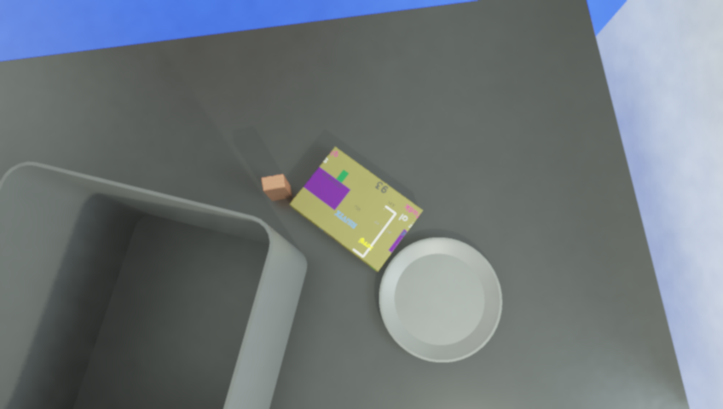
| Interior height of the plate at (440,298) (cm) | 1 |
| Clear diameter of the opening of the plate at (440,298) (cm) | 16 |
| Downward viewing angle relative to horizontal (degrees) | 79 |
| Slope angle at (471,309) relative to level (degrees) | 0 |
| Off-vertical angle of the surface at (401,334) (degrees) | 62 |
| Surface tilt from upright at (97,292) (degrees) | 0 |
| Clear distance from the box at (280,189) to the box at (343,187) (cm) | 1 |
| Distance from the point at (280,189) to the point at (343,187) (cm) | 9 |
